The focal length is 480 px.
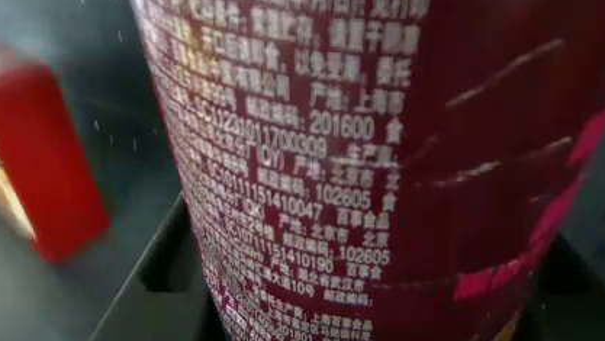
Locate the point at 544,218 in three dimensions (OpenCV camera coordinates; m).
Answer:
(0.031, 0.006, 0.060)

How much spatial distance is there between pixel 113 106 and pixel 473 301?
52.3cm

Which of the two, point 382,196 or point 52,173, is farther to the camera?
point 52,173

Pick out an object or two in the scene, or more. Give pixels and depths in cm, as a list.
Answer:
- held can (347,150): 5.0 cm

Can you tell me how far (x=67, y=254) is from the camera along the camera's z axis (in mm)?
386

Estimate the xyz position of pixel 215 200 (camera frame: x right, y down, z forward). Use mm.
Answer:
(-11, 4, 63)

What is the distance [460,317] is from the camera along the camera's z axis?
0.067m

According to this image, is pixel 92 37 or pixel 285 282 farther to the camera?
pixel 92 37

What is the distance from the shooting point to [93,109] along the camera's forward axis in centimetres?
55.0

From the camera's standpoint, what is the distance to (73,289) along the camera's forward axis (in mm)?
358

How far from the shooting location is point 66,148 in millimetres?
361

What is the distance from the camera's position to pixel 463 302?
6.5 centimetres

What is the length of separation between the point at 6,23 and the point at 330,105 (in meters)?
0.760

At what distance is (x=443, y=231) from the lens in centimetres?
5.6

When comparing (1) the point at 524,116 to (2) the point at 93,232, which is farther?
(2) the point at 93,232

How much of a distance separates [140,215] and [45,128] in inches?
4.37

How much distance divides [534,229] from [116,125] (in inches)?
20.41

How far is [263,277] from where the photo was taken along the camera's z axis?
6.6 centimetres
